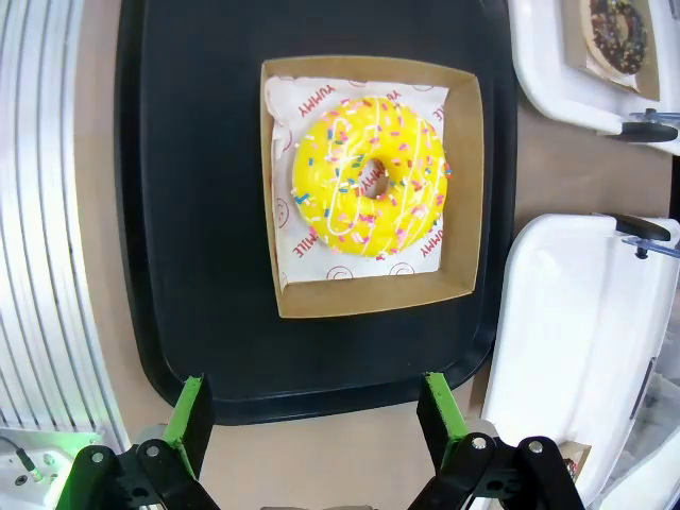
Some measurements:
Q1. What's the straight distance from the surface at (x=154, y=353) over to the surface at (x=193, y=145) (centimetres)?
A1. 14

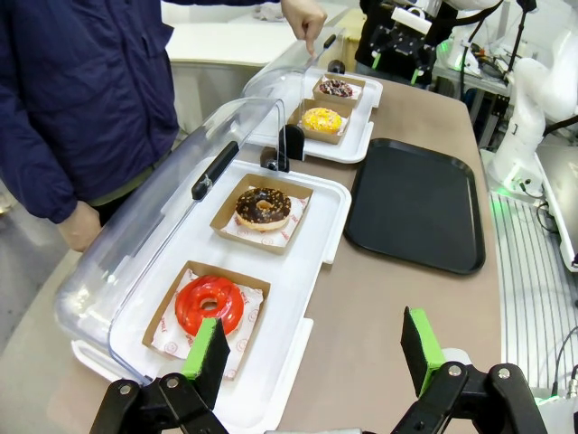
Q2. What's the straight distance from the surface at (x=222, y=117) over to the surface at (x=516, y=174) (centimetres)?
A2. 86

